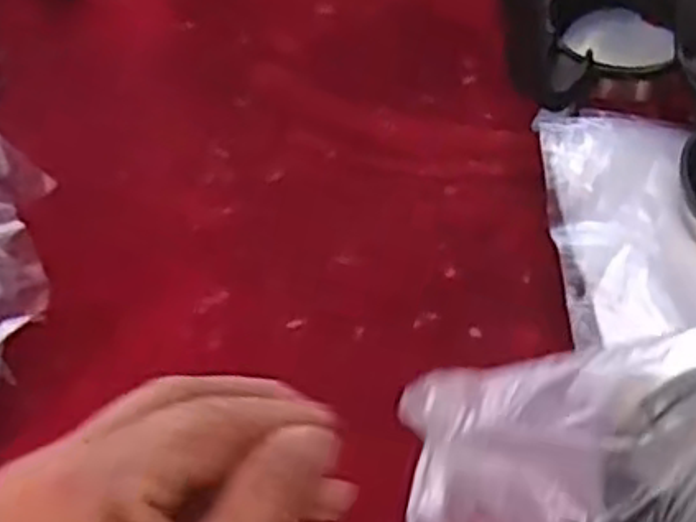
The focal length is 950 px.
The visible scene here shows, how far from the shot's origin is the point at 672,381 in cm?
20.1

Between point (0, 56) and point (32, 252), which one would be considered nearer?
point (32, 252)

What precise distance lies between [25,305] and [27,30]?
146mm

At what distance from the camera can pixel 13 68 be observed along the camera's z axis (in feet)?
1.598

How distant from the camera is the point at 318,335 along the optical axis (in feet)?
1.254

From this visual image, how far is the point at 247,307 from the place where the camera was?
394 mm

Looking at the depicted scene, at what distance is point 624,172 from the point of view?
365 mm

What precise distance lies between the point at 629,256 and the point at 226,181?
17.7cm

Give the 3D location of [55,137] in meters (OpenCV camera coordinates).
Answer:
(-0.113, -0.049, 0.455)

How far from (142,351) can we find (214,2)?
0.621ft

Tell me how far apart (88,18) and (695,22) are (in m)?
0.277

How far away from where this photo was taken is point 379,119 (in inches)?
17.24

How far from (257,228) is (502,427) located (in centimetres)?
21.4

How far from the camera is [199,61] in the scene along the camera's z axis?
473 millimetres

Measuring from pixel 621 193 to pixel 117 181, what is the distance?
20.8 centimetres

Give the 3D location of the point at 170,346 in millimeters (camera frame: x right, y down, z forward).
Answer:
(-61, 33, 384)

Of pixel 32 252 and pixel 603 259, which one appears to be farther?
pixel 32 252

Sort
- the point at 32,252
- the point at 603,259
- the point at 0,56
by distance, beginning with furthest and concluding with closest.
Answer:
the point at 0,56 > the point at 32,252 > the point at 603,259

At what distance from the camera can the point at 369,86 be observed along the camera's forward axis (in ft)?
1.477

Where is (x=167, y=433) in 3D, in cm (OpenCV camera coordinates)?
(-4.2, 4.4, 25.6)

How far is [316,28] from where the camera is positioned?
475 millimetres

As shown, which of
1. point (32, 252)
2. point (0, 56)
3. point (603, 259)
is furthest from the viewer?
point (0, 56)
